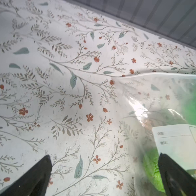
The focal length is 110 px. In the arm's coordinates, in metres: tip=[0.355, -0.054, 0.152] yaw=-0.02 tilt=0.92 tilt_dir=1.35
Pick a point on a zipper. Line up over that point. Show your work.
Zipper: pixel (160, 74)
Going straight down, the gripper lands at: (86, 155)
Error right in the picture: about 0.218 m
Error up in the picture: about 0.211 m
Picture right, in the arm's axes = (cos(yaw), sin(yaw)) = (cos(-0.02), sin(-0.02)) = (1.000, -0.020)
Picture up, in the arm's axes = (-sin(yaw), cos(yaw)) = (0.020, 1.000)
Move = error right * picture right + error up * picture up = 0.218 * (1.000, -0.020) + 0.211 * (0.020, 1.000) = (0.222, 0.207) m
Target = tip + move = (0.355, -0.054) + (0.222, 0.207) = (0.577, 0.153) m
Length of the move = sqrt(0.222^2 + 0.207^2) = 0.304 m
Lined up before the move (within 0.02 m)? 0.304 >= 0.02, so no
